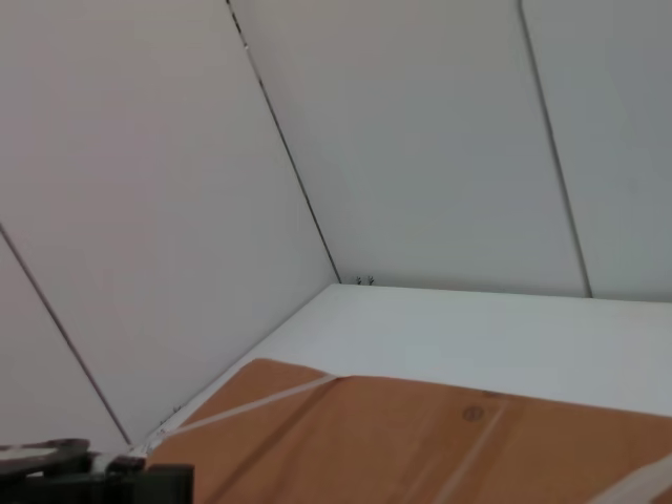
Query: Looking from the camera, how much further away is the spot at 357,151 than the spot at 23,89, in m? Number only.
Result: 0.153
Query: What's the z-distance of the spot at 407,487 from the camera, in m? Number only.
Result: 0.546
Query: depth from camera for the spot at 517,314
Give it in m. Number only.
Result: 0.762
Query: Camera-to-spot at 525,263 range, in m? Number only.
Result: 0.788
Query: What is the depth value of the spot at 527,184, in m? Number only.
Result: 0.729
